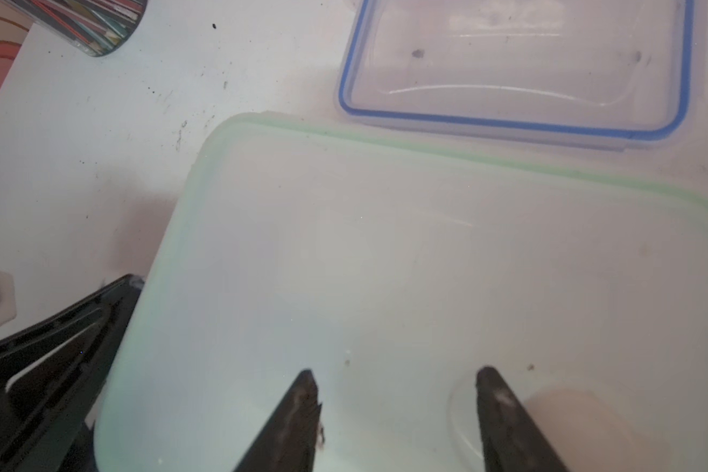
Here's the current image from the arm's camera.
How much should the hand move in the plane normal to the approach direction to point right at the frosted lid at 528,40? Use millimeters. right by 72 millimeters and up by 65 millimeters
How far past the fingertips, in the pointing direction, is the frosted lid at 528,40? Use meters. 0.149 meters
